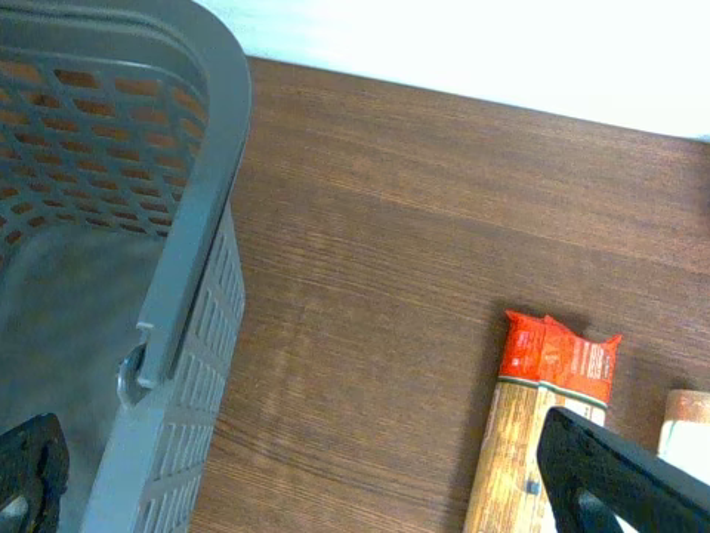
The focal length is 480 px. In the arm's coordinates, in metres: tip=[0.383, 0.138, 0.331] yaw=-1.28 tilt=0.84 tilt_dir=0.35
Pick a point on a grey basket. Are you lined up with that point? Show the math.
Grey basket: pixel (40, 120)
Going straight down, the gripper lands at: (331, 453)
Gap right in the picture ≈ -0.184 m
Gap up in the picture ≈ 0.200 m
Picture right, in the arm's axes = (cos(yaw), sin(yaw)) = (cos(-1.28), sin(-1.28)) = (0.287, -0.958)
Picture up, in the arm's axes = (-sin(yaw), cos(yaw)) = (0.958, 0.287)
Move = gap right × picture right + gap up × picture up = -0.184 × (0.287, -0.958) + 0.200 × (0.958, 0.287) = (0.139, 0.234) m
Target = tip + move = (0.383, 0.138) + (0.139, 0.234) = (0.522, 0.372) m
Length of the move = √(0.139² + 0.234²) = 0.272 m
Lined up (within 0.02 m)? 0.272 ≥ 0.02, so no
